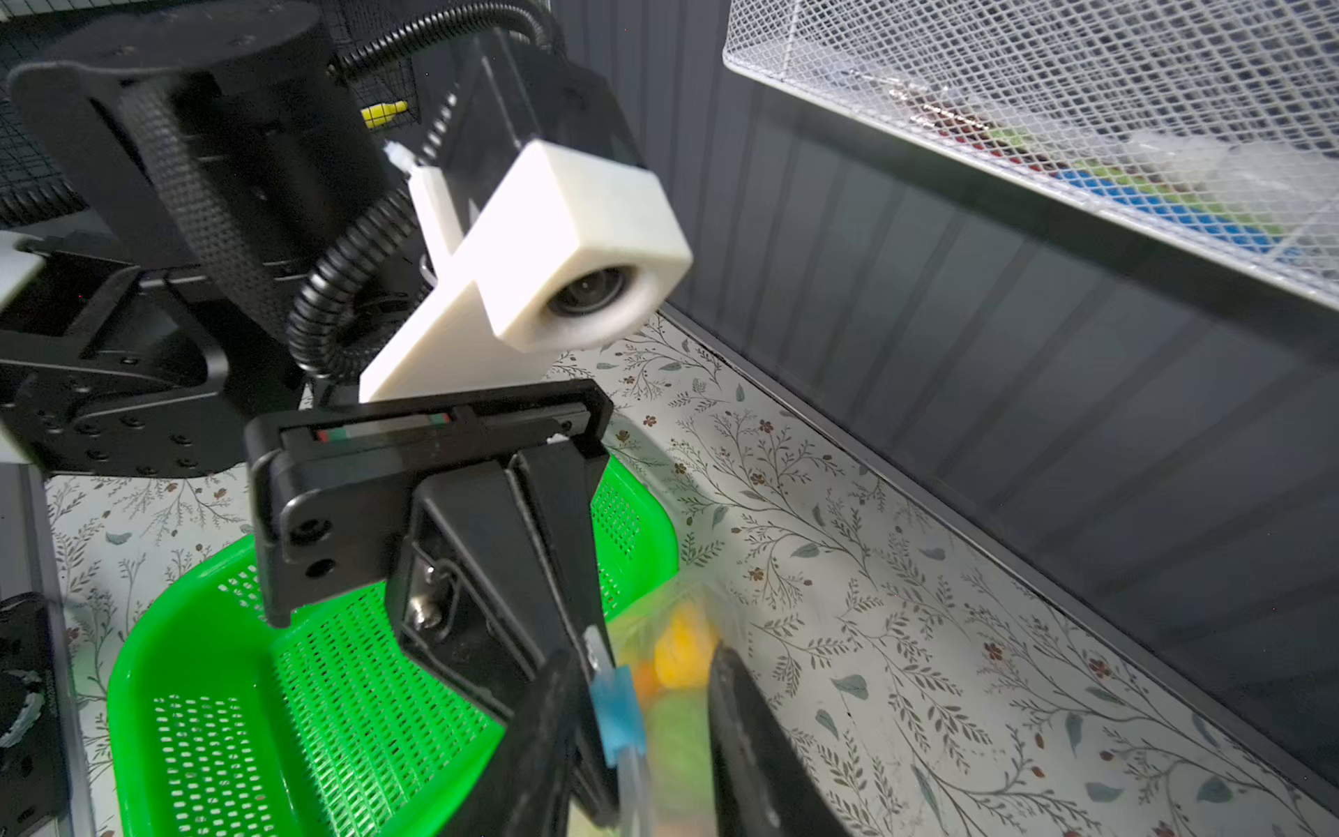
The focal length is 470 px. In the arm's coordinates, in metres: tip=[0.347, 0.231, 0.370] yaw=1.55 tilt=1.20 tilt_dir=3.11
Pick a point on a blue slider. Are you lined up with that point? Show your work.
Blue slider: at (618, 713)
Going straight down, the gripper lands at: (638, 689)
Error right in the picture ≈ -0.004 m
Error up in the picture ≈ -0.004 m
Picture right, in the arm's axes = (cos(yaw), sin(yaw)) = (cos(1.55), sin(1.55)) = (0.021, 1.000)
Picture up, in the arm's axes = (-sin(yaw), cos(yaw)) = (-1.000, 0.021)
Move = error right · picture right + error up · picture up = -0.004 · (0.021, 1.000) + (-0.004) · (-1.000, 0.021) = (0.004, -0.004) m
Target = tip + move = (0.347, 0.231) + (0.004, -0.004) = (0.351, 0.227) m
Length of the move = √(0.004² + (-0.004)²) = 0.006 m
Lined up (within 0.02 m)? 0.006 < 0.02, so yes
